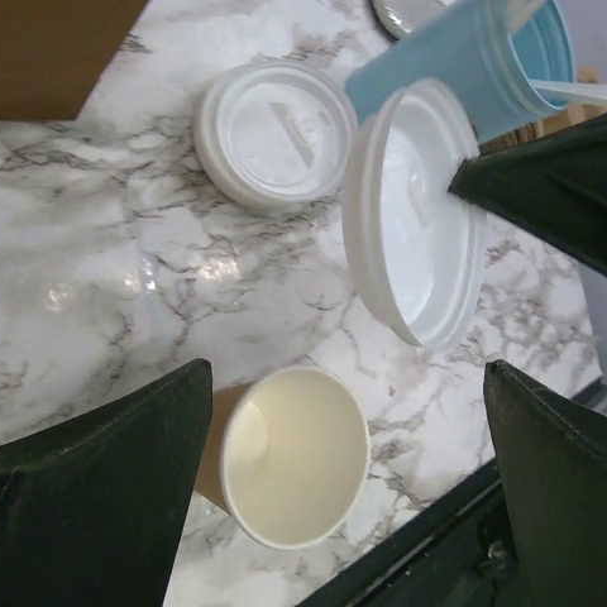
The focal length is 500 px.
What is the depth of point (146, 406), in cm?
10.5
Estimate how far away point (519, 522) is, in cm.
11.8
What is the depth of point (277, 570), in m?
0.33
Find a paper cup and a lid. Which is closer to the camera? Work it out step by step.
Paper cup: at (285, 455), depth ≈ 31.3 cm
Lid: at (414, 240), depth ≈ 19.2 cm
Comparison: 19.2 < 31.3
Closer: lid
